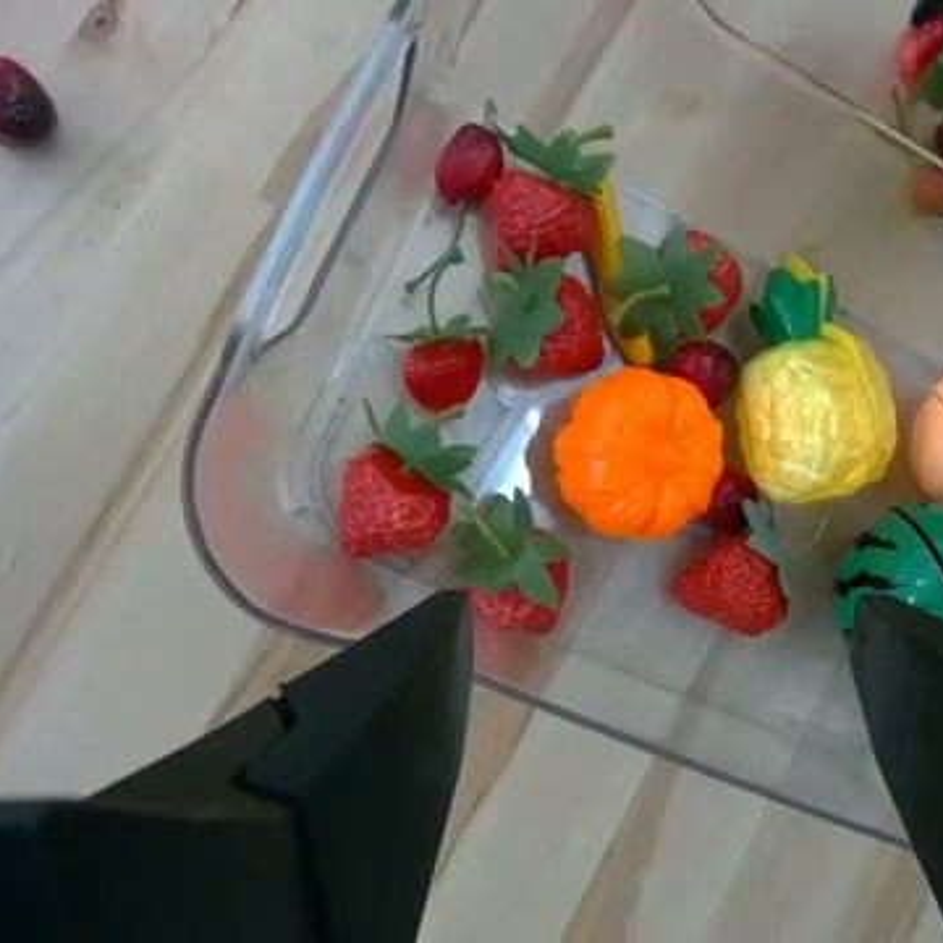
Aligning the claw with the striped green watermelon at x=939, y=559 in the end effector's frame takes 9.3 cm to the right and 5.2 cm down.
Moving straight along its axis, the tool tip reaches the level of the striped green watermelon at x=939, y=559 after 13.1 cm.
